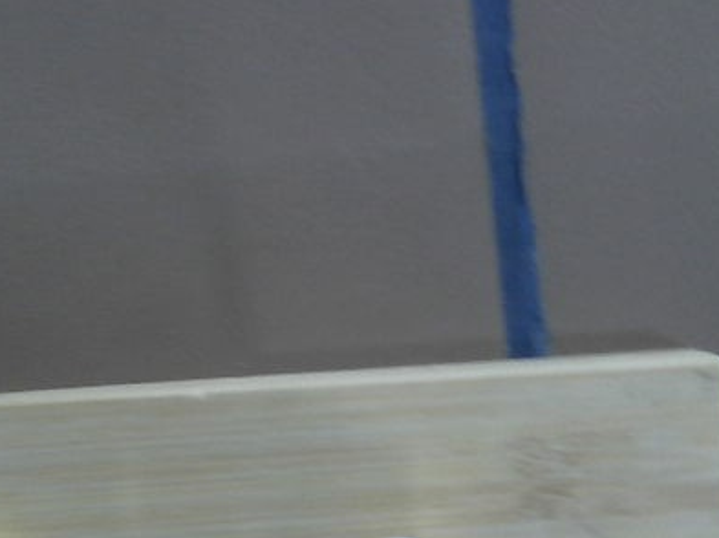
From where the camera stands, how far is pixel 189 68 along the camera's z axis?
0.695 feet

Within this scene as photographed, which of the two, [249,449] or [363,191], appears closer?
[249,449]

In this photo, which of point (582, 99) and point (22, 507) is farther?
point (582, 99)

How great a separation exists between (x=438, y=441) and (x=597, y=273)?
5.9cm

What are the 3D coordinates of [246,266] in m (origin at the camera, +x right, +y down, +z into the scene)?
(-0.028, -0.001, 0.209)

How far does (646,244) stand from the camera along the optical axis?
0.696 feet

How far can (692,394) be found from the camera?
0.639ft

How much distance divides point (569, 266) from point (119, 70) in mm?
121

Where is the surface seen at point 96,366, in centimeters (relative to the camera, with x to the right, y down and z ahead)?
(-6.5, 2.4, 20.7)

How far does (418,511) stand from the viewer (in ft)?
0.626

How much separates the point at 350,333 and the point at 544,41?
0.284 feet

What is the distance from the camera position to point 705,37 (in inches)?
8.47

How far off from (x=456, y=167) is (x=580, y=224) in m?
0.034

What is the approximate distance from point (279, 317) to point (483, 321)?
5.0cm

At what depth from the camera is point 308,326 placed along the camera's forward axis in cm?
20.9

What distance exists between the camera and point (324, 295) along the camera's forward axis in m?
0.209

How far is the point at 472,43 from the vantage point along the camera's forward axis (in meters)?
0.214

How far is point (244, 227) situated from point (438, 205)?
0.048 metres

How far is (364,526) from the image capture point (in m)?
0.190

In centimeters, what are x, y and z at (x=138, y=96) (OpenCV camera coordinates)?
(-5.5, -4.3, 21.1)

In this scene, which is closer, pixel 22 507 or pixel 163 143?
pixel 22 507
